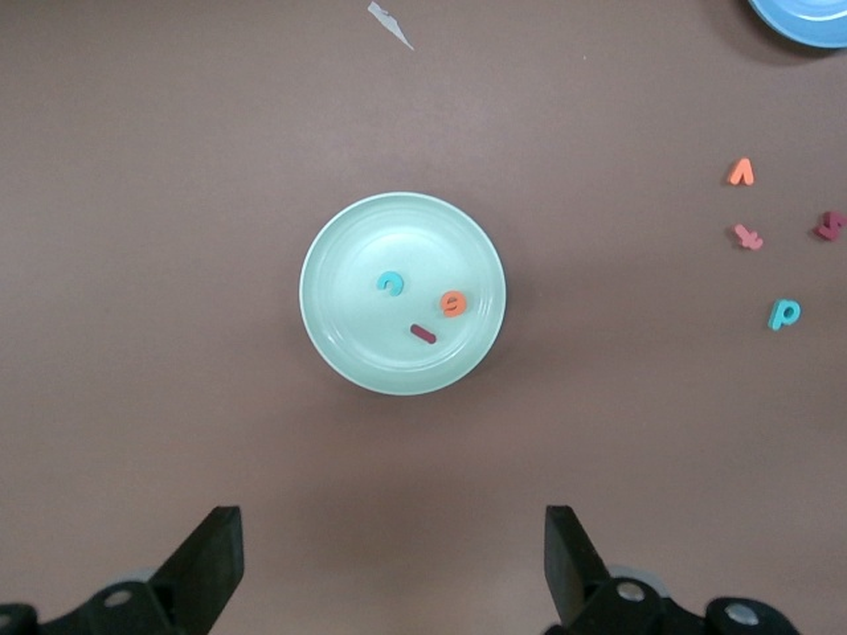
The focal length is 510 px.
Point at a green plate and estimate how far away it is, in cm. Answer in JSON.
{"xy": [406, 234], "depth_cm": 49.9}
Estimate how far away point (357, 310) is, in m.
0.513
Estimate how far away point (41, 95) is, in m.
0.471
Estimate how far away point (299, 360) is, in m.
0.532
